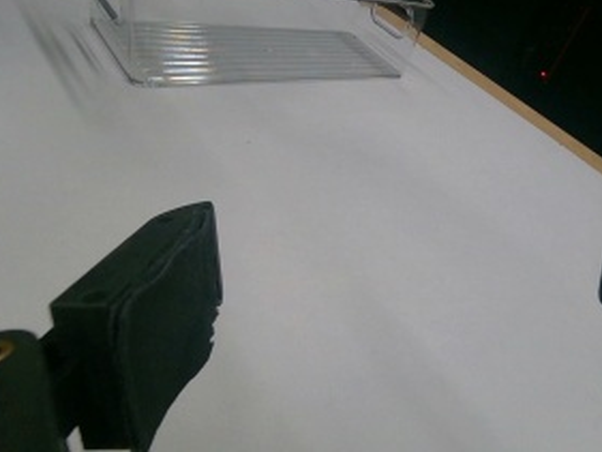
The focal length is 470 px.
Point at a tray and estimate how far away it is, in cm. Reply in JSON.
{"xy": [221, 9], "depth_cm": 40.1}
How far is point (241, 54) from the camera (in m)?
0.376
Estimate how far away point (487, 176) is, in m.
0.360
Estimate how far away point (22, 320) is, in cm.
16.4
